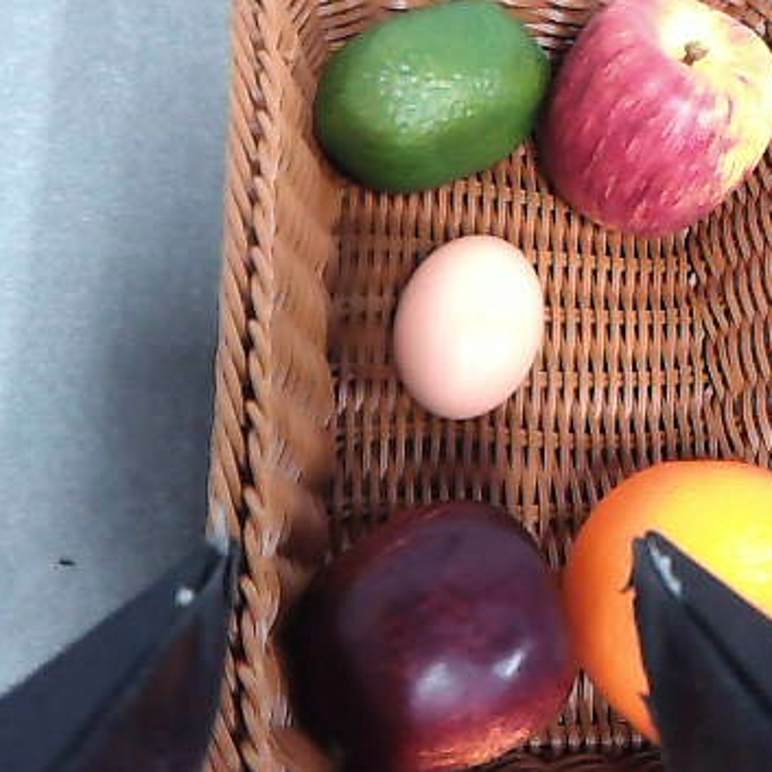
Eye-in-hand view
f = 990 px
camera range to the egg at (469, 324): 0.284 m
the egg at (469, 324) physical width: 0.044 m
